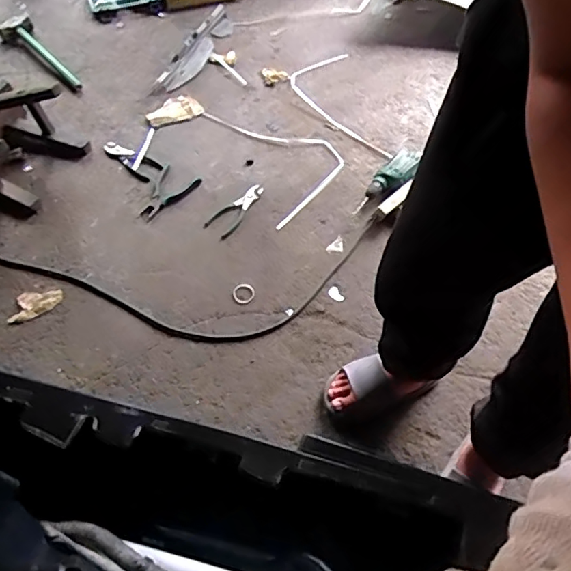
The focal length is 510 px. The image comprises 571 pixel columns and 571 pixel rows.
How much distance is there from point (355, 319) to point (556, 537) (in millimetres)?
962

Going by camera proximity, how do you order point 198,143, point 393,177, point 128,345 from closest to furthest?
point 128,345, point 393,177, point 198,143

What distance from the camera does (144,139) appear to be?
1.51 m

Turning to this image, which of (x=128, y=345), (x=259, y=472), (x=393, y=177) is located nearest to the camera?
(x=259, y=472)

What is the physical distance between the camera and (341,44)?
1.74 metres

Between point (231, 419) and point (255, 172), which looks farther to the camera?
point (255, 172)

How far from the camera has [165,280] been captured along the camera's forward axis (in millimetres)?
1273

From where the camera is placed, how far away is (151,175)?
1458 millimetres

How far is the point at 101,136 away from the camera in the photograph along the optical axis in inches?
60.77

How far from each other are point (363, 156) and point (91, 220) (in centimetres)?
77.9

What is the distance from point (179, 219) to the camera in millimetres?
1369

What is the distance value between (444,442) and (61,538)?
901 millimetres

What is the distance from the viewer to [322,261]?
129.0cm

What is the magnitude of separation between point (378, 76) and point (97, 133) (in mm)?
898

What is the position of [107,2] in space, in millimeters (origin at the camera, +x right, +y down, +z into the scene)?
(-641, -1019, 1830)

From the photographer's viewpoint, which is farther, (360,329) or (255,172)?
(255,172)

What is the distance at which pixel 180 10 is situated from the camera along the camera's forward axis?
175.2 cm

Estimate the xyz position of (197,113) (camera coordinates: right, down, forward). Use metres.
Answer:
(-0.270, -0.526, 1.568)

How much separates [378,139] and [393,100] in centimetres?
17.9

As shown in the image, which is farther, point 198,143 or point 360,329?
point 198,143

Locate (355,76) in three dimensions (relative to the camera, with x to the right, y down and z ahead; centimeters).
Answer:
(22.3, -66.9, 165.3)

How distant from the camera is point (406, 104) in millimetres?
1587

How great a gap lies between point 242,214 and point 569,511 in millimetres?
1169
